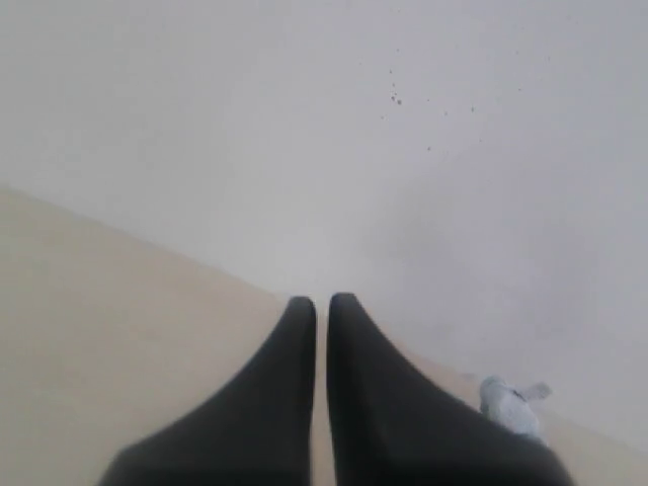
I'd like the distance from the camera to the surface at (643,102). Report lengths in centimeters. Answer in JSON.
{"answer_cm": 62.0}
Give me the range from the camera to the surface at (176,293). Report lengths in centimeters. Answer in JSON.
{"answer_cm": 59.6}
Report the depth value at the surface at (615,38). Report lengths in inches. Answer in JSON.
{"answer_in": 23.6}
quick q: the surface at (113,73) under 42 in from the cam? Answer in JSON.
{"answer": true}
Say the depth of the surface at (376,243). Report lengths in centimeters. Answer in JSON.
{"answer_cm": 68.5}
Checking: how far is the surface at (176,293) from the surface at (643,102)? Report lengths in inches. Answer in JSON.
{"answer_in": 24.2}
